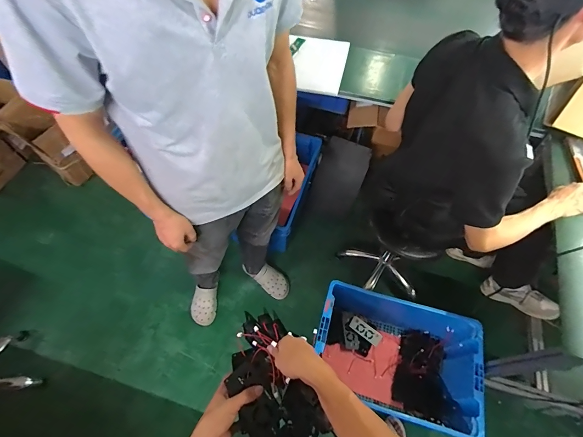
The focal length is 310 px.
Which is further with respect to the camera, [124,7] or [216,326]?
[216,326]

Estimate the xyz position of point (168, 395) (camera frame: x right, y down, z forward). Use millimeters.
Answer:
(-553, 795, 1418)

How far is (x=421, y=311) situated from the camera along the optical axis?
1.399m

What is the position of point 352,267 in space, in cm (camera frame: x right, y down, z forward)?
(30.0, 23.8, 154.5)

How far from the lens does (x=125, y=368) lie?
1392mm

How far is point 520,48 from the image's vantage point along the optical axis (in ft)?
2.038

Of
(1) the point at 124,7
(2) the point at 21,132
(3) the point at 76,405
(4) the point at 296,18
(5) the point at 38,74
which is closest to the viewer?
(1) the point at 124,7

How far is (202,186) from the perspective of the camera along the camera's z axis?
2.330ft

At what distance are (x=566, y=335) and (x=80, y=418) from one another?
176.3 centimetres

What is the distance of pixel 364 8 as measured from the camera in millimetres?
1868

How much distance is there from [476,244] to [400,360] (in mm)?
777

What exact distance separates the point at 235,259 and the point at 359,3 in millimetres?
1644

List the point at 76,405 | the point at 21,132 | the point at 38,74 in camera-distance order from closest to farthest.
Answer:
the point at 38,74, the point at 76,405, the point at 21,132

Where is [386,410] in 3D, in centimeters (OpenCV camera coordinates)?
(35.3, 71.2, 116.8)

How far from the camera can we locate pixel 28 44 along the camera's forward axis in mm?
402

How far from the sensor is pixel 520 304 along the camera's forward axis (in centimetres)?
136.6

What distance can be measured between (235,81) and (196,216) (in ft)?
1.227

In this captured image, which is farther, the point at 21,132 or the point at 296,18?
the point at 21,132

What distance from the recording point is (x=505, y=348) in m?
1.450

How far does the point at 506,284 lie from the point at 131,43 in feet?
5.349

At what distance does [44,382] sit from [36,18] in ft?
4.837

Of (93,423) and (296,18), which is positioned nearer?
(296,18)

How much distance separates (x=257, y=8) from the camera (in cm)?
50.1
